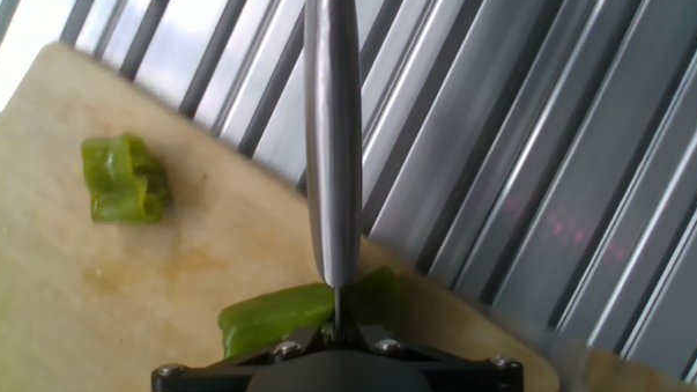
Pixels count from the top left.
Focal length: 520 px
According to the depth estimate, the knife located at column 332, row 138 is fifteen centimetres from the camera.
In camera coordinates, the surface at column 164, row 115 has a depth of twenty-eight centimetres.
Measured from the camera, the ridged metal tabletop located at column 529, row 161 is twenty-nine centimetres away.
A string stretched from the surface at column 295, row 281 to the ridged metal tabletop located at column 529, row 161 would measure fourteen centimetres.
